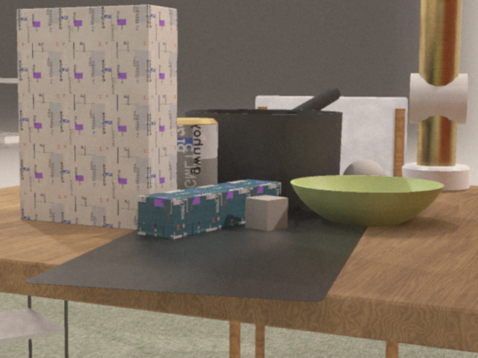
### camera to the box at x=95, y=112 distance pls
Round it.
The distance from the camera to the box at x=95, y=112 comes out to 93cm.

### Find the depth of the bowl at x=367, y=202. Round it.
The estimated depth of the bowl at x=367, y=202 from the camera is 92cm.

### Measure how much further back the surface at x=262, y=105 is relative to the block at x=266, y=212. Round it.
How much farther the surface at x=262, y=105 is than the block at x=266, y=212 from the camera: 160cm.

### How far does the surface at x=402, y=133 lie from the point of view of this shot? Round it.
From the viewpoint of this photo, the surface at x=402, y=133 is 245cm away.

### How far away does the surface at x=110, y=63 sit from the point where this was shot? Round it.
The scene depth at the surface at x=110, y=63 is 91cm.

### Is the surface at x=269, y=116 more in the foreground than the surface at x=396, y=344? Yes or no?
yes

### Please tell me the depth of the surface at x=38, y=70 as seen from the camera. Round it.
The surface at x=38, y=70 sits 96cm from the camera.

### Depth to the surface at x=332, y=261, please. Round it.
The depth of the surface at x=332, y=261 is 77cm.

